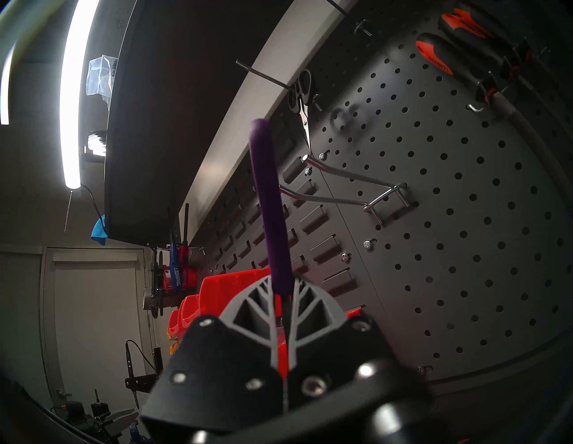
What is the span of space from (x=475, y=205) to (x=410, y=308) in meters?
0.124

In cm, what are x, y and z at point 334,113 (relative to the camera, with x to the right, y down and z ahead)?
(7.8, -16.1, 31.8)

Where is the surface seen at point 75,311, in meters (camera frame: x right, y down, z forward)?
(-1.994, 0.875, 1.684)

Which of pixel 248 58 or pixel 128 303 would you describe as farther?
pixel 128 303

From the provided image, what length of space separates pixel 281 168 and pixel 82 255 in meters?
2.653

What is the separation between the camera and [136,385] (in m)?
0.605

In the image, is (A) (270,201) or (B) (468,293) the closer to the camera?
(A) (270,201)

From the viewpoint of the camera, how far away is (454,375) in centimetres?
17.3

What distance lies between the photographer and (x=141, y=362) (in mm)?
1831

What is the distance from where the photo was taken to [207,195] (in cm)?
102.7

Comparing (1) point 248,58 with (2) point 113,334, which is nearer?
(1) point 248,58

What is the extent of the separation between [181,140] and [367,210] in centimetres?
60.7

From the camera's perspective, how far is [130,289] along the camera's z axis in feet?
6.999

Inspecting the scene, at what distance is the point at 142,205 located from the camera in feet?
2.726

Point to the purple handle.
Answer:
[269,201]

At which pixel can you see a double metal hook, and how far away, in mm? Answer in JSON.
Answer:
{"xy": [384, 198], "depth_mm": 239}

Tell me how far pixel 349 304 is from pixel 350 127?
0.242 meters

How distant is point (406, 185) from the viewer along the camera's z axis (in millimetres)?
232

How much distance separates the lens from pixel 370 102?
27.0 centimetres
